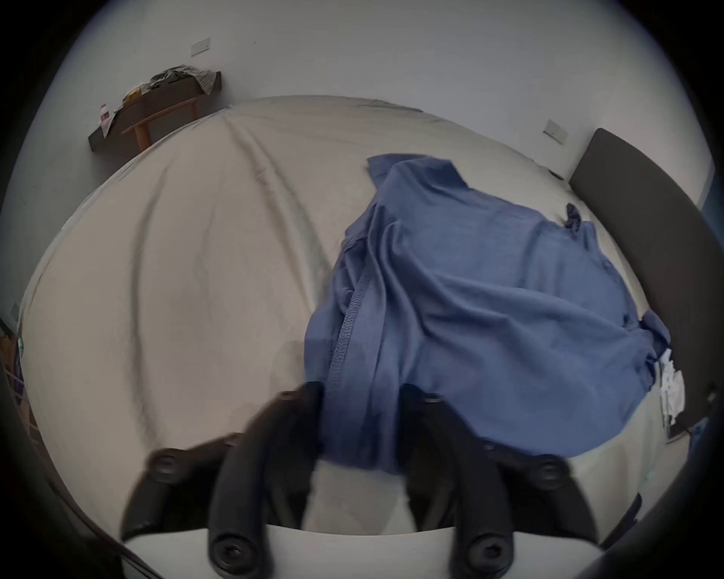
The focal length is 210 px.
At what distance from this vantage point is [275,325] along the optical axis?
0.133 meters

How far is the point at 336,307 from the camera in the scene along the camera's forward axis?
5.92 inches

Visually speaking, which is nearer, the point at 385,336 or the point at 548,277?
the point at 385,336

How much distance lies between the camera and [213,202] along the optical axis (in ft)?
0.640

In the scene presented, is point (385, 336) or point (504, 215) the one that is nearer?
point (385, 336)

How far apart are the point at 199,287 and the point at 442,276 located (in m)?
0.200

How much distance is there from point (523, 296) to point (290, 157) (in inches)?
13.78

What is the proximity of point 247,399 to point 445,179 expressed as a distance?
338 mm

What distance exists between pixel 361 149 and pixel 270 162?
15.4cm

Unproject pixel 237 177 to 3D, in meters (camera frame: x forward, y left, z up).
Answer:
(0.229, 0.165, 0.151)

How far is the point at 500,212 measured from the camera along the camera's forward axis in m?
0.269

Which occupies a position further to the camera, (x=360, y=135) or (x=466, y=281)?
(x=360, y=135)

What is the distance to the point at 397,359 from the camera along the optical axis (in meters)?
0.133

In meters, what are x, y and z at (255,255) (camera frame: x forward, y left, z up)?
(0.162, 0.088, 0.029)

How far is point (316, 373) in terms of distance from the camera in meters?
0.124

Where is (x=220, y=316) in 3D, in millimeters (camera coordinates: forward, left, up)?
(128, 99, -18)

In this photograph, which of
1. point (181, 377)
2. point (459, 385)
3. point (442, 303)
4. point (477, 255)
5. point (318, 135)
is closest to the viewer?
point (181, 377)

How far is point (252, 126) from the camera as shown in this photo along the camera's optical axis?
384 mm

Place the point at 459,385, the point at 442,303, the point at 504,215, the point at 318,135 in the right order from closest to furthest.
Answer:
the point at 459,385
the point at 442,303
the point at 504,215
the point at 318,135

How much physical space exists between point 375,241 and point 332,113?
606 millimetres

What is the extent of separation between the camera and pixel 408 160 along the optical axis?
0.252 metres

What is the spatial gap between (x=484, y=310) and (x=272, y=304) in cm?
16.7

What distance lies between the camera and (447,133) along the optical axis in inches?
22.41
